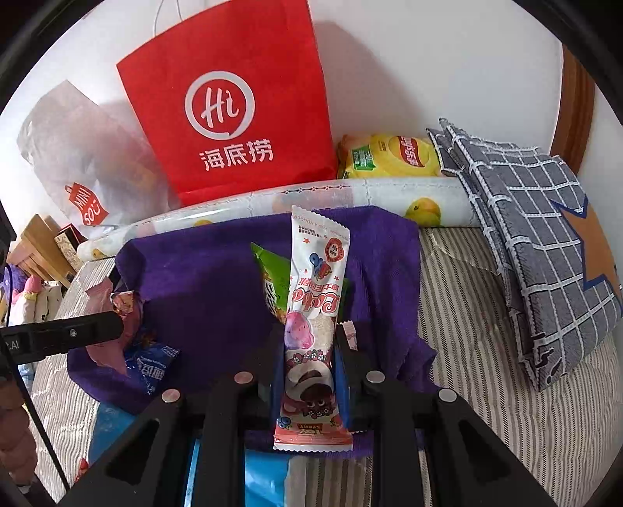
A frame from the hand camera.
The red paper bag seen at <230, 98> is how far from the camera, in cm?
About 19.1 cm
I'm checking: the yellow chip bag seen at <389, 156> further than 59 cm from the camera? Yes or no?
No
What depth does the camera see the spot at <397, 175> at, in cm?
About 26.5 cm
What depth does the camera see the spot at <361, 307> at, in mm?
About 191 mm
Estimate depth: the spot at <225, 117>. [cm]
About 20.9 cm
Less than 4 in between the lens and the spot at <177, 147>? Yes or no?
No
